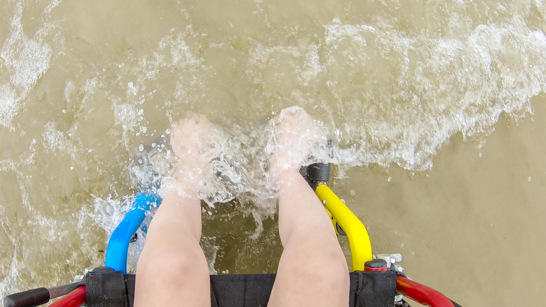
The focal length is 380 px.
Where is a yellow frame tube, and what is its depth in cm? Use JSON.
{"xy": [349, 227], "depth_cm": 73.8}
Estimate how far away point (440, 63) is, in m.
0.969
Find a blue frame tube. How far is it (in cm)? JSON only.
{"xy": [128, 231], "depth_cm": 73.5}
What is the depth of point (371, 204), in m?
0.956
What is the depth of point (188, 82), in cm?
91.6
